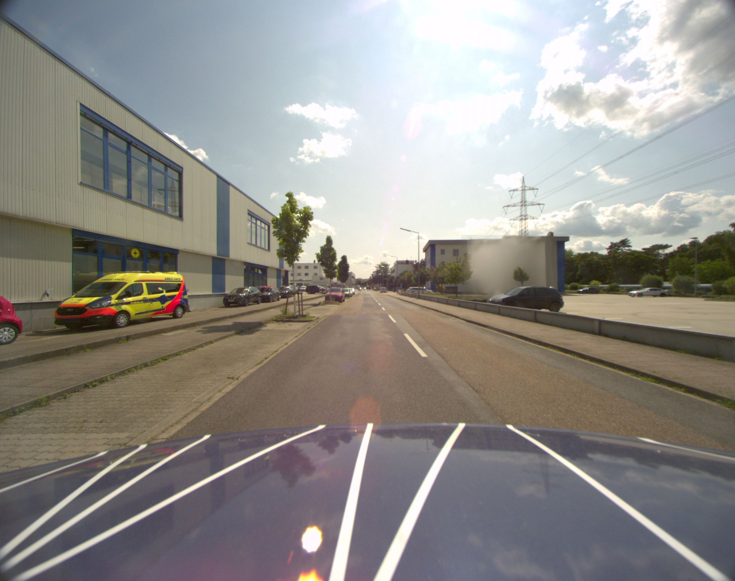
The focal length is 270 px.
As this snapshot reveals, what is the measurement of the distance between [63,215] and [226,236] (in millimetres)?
12098

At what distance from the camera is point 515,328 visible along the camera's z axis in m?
10.2

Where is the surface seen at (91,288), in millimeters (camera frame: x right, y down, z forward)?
(-11516, -89, 11497)

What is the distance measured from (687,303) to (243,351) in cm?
3695

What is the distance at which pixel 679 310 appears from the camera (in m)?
18.0

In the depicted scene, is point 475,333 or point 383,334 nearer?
point 383,334

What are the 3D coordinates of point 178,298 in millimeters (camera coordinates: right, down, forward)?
(-9827, 402, 14294)

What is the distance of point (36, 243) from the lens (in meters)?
10.3

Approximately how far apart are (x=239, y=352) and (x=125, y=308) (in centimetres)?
766

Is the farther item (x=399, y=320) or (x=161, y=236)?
(x=161, y=236)

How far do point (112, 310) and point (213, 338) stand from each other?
18.0ft

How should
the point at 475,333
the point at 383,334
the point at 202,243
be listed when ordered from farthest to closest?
1. the point at 202,243
2. the point at 475,333
3. the point at 383,334

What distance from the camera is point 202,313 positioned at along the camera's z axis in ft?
61.3

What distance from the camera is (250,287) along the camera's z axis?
28.5 m

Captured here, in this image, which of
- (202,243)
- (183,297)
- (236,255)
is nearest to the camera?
(183,297)

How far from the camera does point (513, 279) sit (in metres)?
63.9

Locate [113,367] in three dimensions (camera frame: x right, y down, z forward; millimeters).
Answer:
(-5107, 1537, 5548)

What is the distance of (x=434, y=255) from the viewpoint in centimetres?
6533

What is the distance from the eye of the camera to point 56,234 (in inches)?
432

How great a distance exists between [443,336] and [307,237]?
7825 mm

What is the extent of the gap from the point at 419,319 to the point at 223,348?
885cm

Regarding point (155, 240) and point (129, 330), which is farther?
point (155, 240)

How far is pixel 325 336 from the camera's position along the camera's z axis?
372 inches
